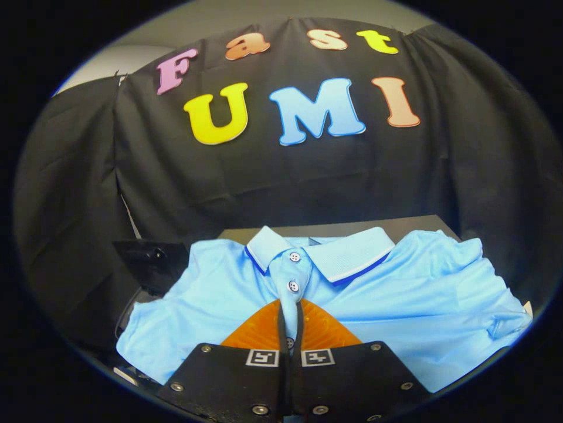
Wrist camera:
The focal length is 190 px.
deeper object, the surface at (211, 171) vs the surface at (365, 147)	surface at (211, 171)
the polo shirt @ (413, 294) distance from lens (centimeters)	11.5
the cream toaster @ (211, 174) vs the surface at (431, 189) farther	no cream toaster in this image
